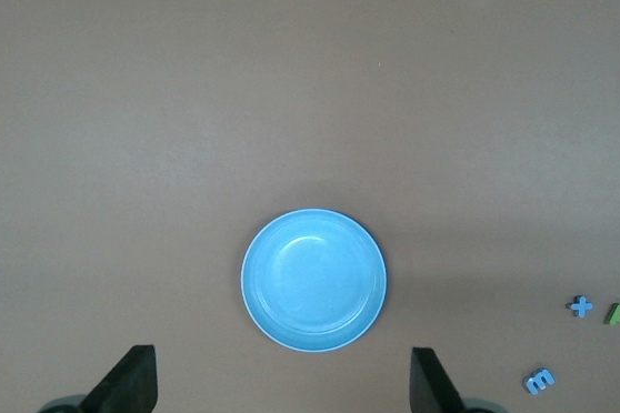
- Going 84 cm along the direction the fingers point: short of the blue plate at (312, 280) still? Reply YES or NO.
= NO
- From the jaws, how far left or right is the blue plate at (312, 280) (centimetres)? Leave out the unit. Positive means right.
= 1.3
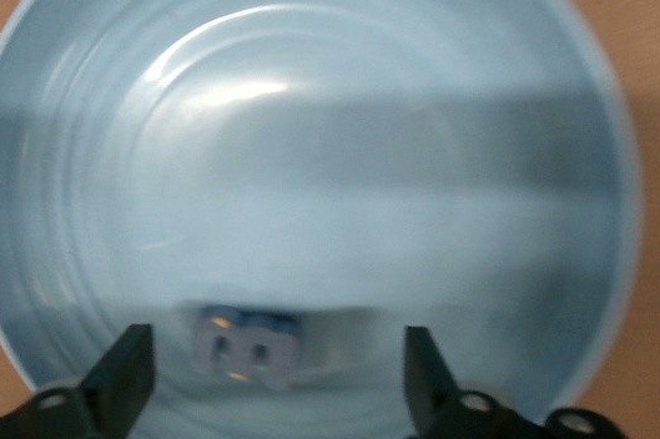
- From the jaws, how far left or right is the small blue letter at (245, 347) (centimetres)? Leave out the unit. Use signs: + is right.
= -1.1
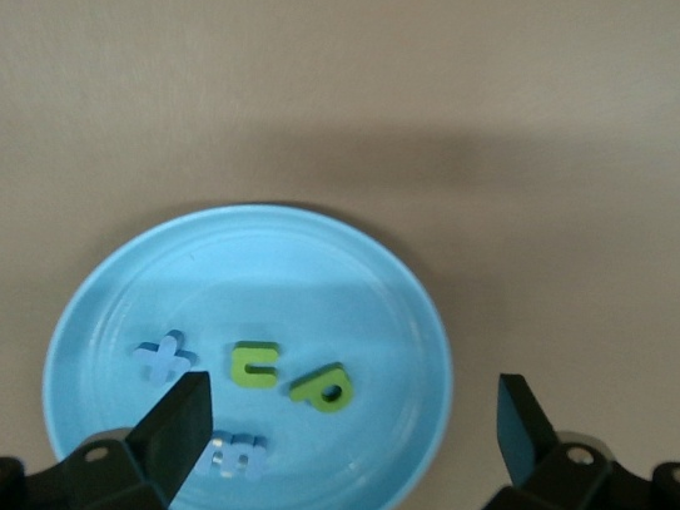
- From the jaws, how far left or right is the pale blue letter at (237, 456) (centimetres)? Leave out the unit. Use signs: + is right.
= -7.1
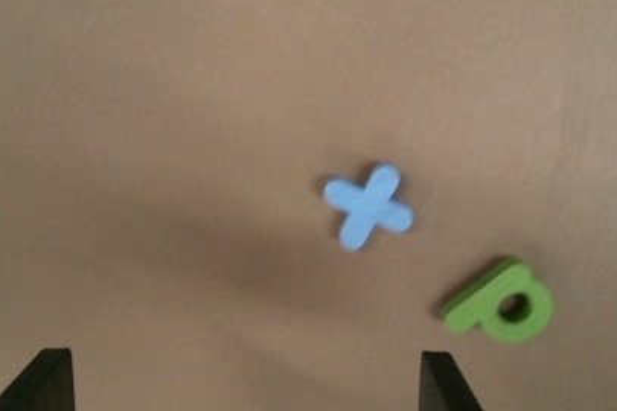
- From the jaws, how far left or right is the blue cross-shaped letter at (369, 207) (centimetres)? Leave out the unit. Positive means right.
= 3.8
